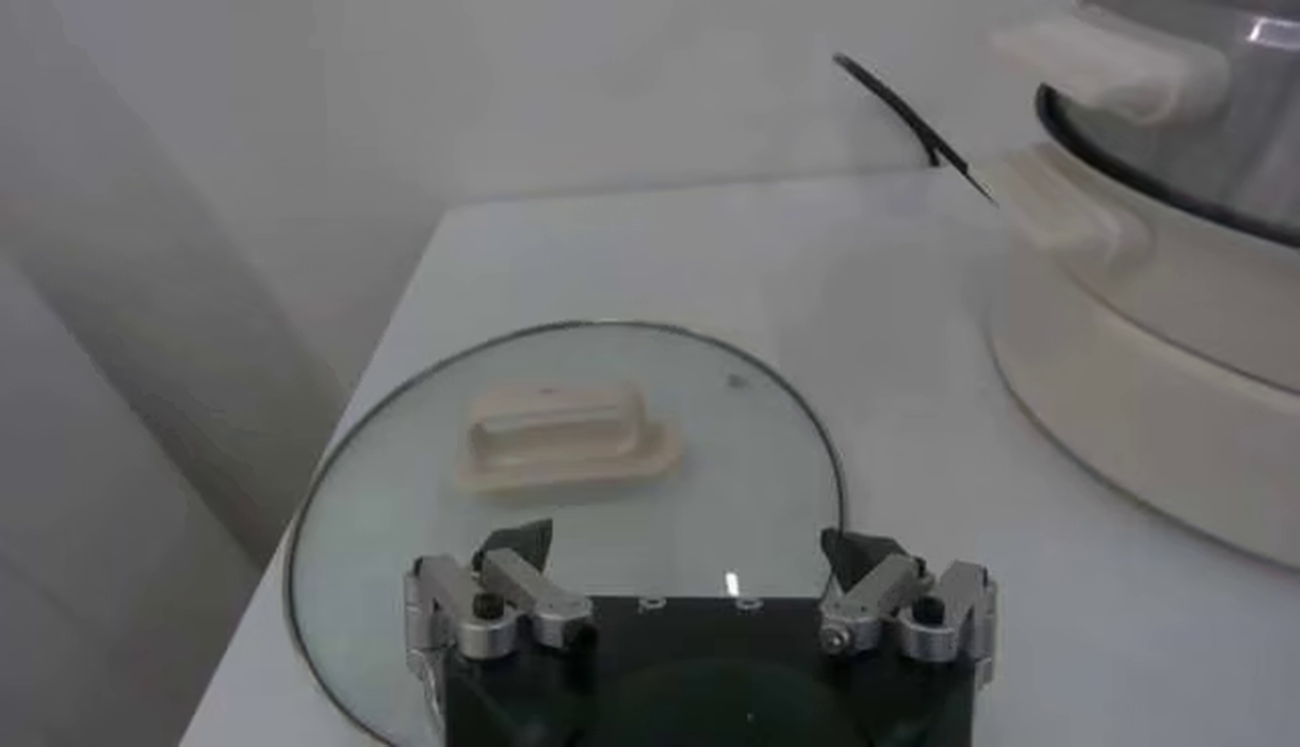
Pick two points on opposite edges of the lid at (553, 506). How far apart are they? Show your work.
Physical span ≈ 27.8 cm
Opposite edges: (287, 611), (807, 408)
Span in pixels = sqrt((807 - 287)^2 + (611 - 408)^2) = 558 px
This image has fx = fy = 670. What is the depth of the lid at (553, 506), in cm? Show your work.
Distance = focal length * physical span / span in pixels = 670 * 27.8 / 558 = 33.4 cm
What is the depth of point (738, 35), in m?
0.520
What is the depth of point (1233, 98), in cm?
22.1
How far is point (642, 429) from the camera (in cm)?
31.7
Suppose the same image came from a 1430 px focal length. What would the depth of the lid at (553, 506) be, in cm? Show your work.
Distance = focal length * physical span / span in pixels = 1430 * 27.8 / 558 = 71.2 cm
